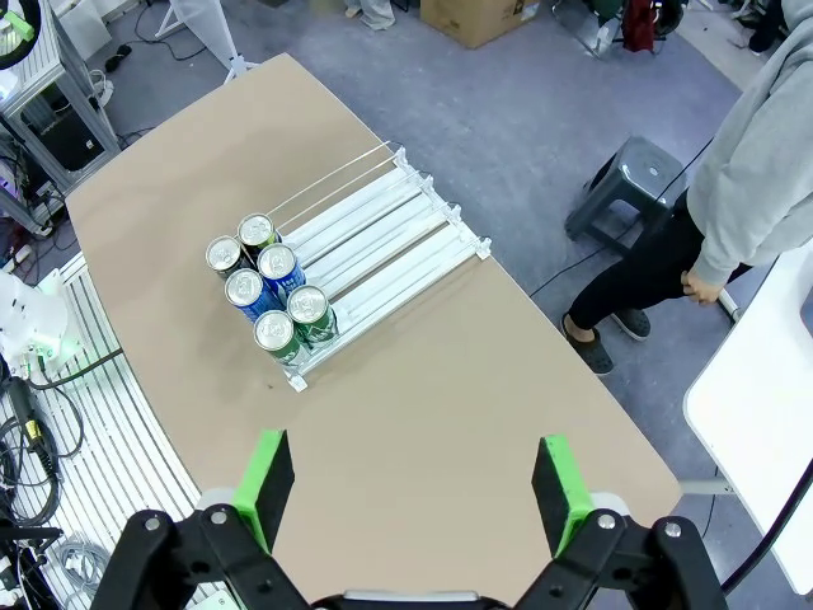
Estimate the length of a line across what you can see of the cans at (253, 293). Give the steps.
Physical span ≈ 5.0 cm
Opposite edges: (237, 308), (266, 283)
Apparent span = √((266 - 237)² + (308 - 283)²) = 38 px
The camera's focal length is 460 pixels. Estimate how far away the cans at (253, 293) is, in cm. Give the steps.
Depth = focal length · physical span / apparent span = 460 · 5.0 / 38 = 60.5 cm
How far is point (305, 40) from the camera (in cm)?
203.3
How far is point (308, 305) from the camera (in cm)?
56.2
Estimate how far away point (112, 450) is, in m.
0.75
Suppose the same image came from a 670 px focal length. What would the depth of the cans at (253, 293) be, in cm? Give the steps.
Depth = focal length · physical span / apparent span = 670 · 5.0 / 38 = 88.2 cm
